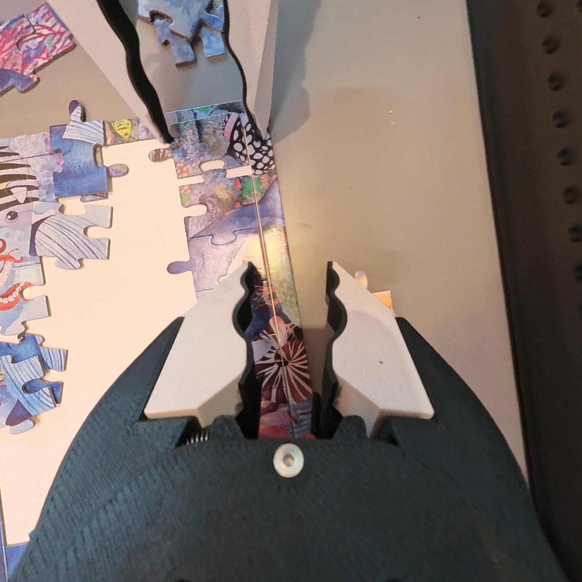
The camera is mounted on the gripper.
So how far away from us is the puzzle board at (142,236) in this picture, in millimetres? 156 millimetres
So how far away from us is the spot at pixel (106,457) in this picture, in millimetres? 53 millimetres
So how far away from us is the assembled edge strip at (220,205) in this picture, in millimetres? 156 millimetres
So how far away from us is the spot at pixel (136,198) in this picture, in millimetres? 157 millimetres
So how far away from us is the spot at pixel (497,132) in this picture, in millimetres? 149 millimetres
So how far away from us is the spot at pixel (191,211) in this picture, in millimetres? 156 millimetres
